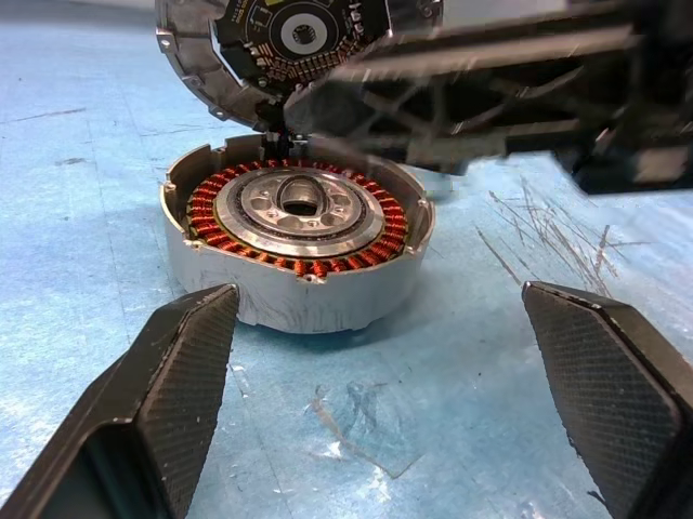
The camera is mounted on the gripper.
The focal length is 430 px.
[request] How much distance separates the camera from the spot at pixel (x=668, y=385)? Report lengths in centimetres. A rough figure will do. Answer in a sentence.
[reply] It's roughly 6 cm from the lens.
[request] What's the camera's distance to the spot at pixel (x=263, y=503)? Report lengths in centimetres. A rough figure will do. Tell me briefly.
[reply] Approximately 10 cm.
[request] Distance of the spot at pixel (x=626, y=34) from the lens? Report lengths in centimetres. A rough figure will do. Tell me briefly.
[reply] Around 8 cm.
